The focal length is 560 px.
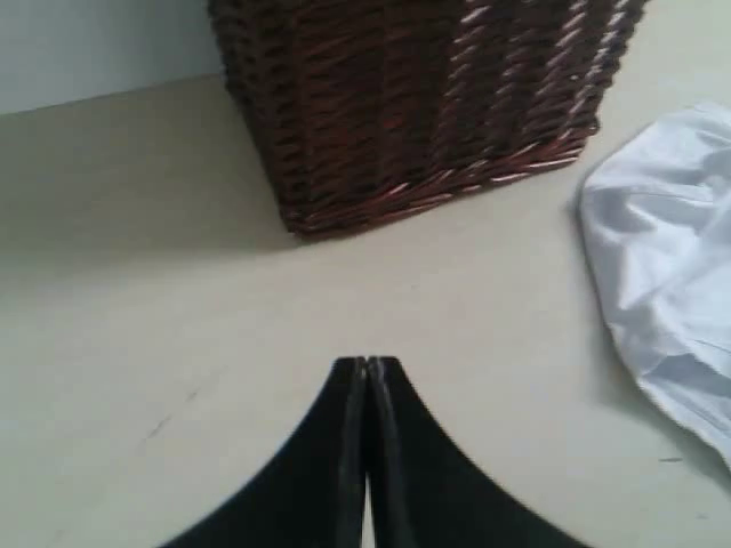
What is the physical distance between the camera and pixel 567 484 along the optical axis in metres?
0.323

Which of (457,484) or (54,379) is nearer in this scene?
(457,484)

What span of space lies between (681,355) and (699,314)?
0.042 m

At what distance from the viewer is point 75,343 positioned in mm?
378

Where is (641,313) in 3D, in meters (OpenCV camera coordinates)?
(0.180, 0.042, 0.368)

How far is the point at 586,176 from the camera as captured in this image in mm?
486

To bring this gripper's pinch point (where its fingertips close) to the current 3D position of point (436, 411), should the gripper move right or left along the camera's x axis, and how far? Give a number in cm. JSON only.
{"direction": "right", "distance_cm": 4.4}

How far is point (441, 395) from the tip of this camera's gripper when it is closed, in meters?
0.249

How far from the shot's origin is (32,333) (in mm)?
382

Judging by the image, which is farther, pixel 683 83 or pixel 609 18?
pixel 683 83

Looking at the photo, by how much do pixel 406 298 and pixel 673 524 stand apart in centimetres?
20.3

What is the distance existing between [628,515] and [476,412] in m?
0.096

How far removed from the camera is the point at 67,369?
0.366 m

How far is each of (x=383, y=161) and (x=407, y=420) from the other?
0.311 meters

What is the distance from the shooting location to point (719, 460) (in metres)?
0.332

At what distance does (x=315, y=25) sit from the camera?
0.296m

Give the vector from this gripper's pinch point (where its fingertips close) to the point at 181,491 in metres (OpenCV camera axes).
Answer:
(-0.104, 0.105, 0.199)

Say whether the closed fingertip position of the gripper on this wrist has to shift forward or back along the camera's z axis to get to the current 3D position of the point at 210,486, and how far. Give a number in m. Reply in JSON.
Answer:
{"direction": "forward", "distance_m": 0.201}

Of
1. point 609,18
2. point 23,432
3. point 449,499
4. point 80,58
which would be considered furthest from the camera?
point 80,58

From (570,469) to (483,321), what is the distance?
0.106 meters

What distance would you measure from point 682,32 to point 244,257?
55.0 cm

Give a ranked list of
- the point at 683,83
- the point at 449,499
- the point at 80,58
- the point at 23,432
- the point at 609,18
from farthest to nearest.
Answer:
the point at 683,83, the point at 80,58, the point at 609,18, the point at 23,432, the point at 449,499

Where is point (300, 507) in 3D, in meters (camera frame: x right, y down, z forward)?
(-0.007, 0.030, 0.066)

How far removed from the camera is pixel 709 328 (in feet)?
1.238

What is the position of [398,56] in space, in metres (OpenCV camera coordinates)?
(0.020, -0.111, 0.325)

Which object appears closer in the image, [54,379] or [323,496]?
[323,496]

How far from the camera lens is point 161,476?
0.324 m
